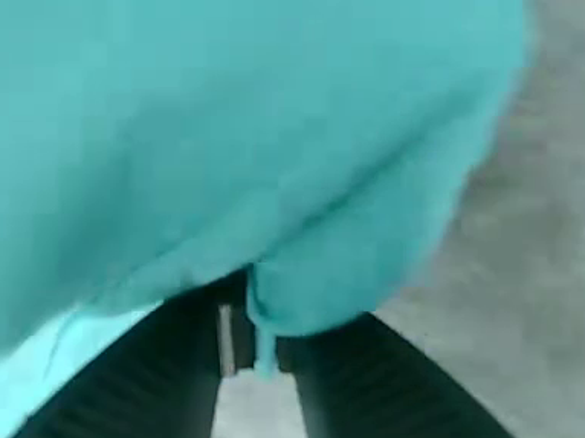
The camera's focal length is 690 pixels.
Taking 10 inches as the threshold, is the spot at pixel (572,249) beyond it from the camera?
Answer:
no
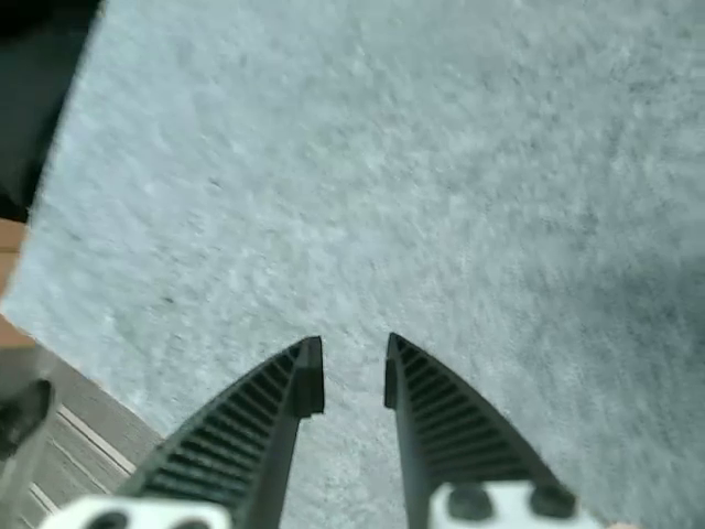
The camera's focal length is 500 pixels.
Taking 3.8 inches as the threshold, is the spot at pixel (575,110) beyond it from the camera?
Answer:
yes
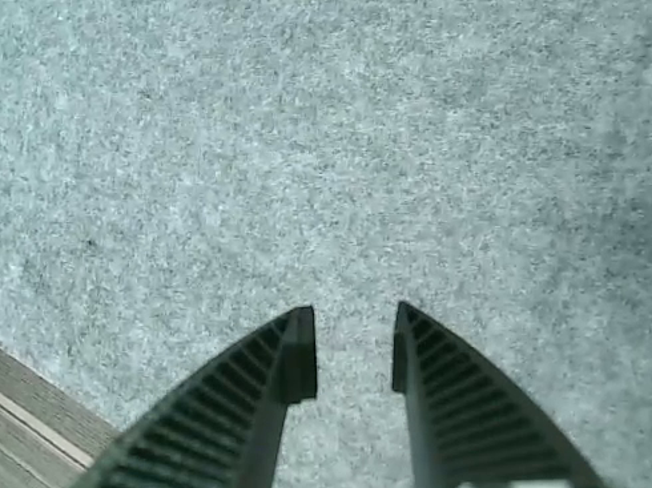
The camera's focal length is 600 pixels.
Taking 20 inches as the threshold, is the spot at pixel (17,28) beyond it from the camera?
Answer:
no
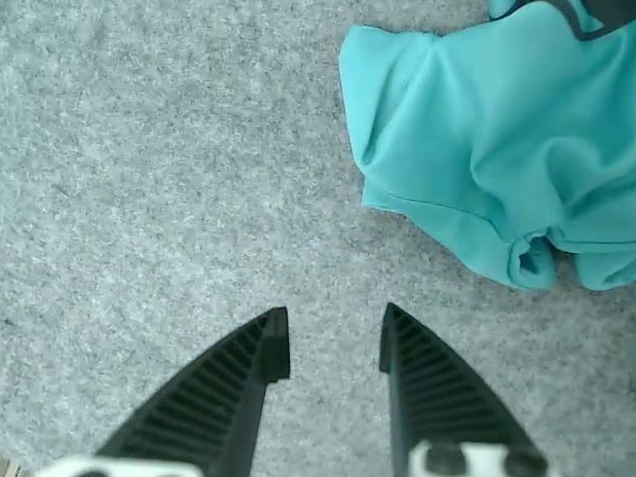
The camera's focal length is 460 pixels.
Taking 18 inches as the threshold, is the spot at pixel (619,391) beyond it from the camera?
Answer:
no
